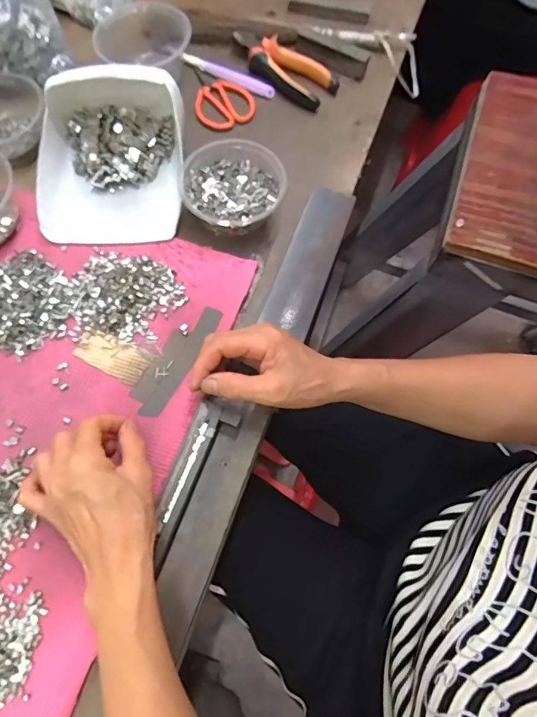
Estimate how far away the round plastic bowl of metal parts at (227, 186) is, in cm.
47.5
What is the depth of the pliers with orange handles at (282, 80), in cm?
56.2
